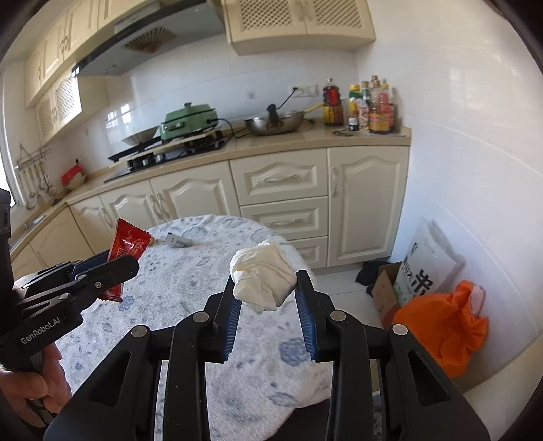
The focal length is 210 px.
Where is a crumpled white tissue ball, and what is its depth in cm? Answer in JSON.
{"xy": [263, 280], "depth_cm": 9.4}
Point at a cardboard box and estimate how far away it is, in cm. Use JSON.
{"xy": [384, 288], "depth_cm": 83.8}
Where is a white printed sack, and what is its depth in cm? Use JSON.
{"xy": [424, 271], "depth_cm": 58.4}
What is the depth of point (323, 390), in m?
0.167
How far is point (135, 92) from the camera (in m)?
1.053
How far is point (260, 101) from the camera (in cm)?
113.6
